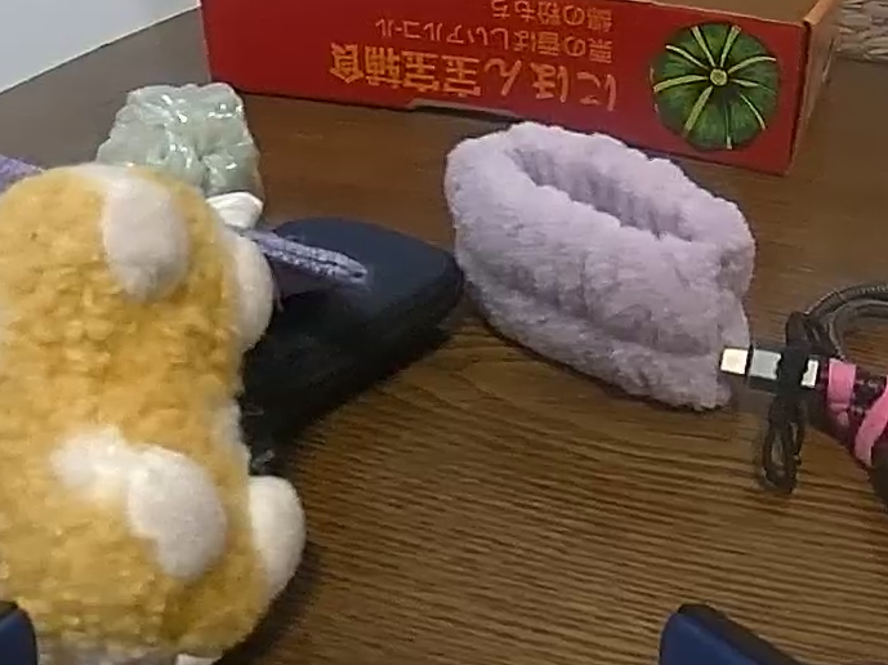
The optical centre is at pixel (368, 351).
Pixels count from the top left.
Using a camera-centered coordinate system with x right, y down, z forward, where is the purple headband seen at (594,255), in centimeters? (6.0, -3.2, 23.2)
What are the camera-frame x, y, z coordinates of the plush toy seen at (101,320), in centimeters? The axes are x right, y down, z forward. (-4.4, -1.1, 16.4)
